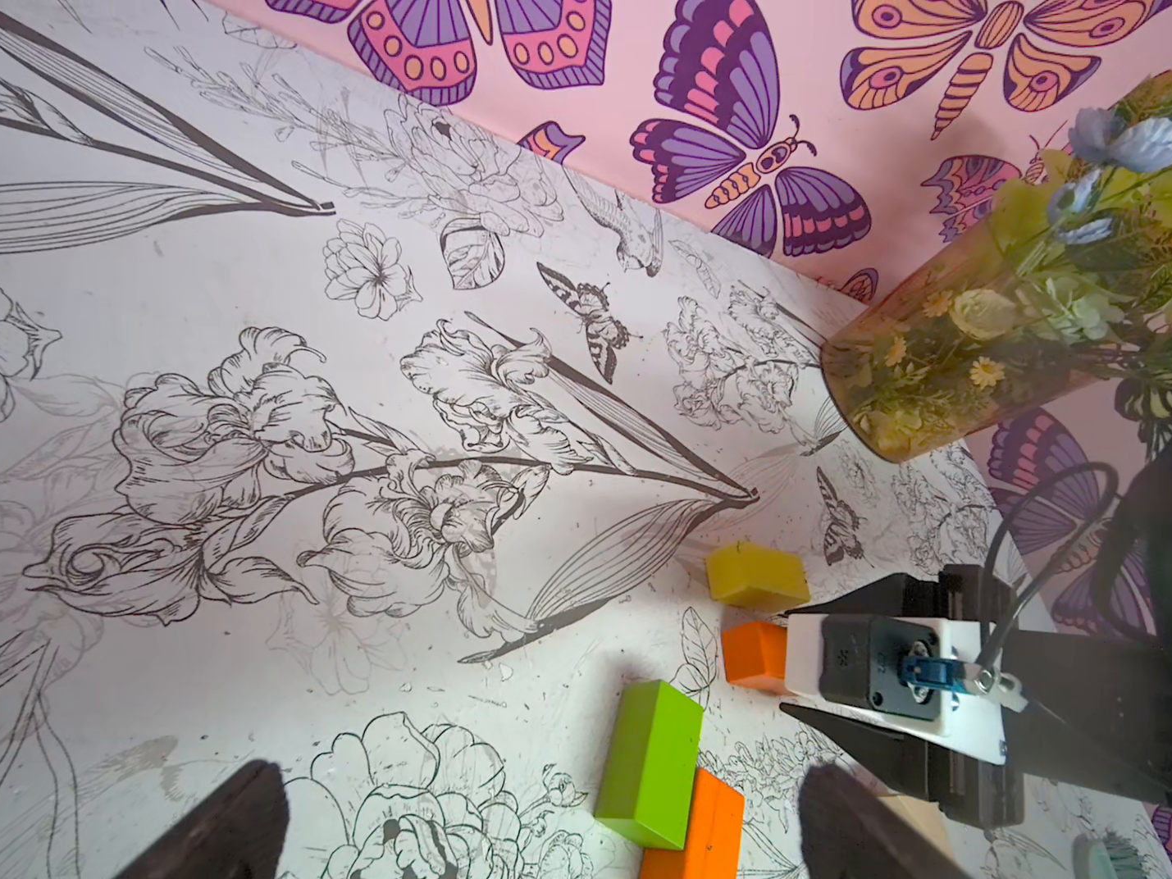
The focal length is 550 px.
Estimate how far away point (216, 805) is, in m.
0.082
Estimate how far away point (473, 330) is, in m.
0.338
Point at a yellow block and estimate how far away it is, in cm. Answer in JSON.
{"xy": [755, 576], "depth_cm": 33.6}
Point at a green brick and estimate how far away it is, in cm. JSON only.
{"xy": [651, 763], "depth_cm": 24.7}
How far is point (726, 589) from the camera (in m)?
0.342
